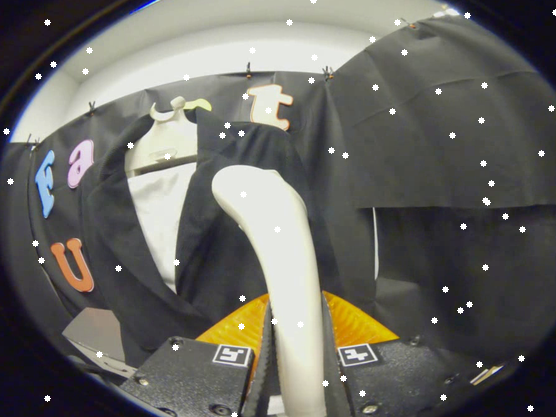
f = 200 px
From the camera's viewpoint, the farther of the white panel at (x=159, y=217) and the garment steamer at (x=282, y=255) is the white panel.
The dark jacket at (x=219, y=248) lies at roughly 24.2 cm from the camera.
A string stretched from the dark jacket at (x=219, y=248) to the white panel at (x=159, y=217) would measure 9.3 cm.
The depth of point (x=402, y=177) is 50.6 cm.
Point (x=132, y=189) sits 22.6 cm from the camera.
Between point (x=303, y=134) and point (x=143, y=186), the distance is 75.6 cm.
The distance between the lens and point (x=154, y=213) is 23.1 cm.
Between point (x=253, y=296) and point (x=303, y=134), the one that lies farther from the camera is point (x=303, y=134).
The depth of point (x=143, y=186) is 23.1 cm.
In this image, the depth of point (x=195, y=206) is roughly 22.8 cm.
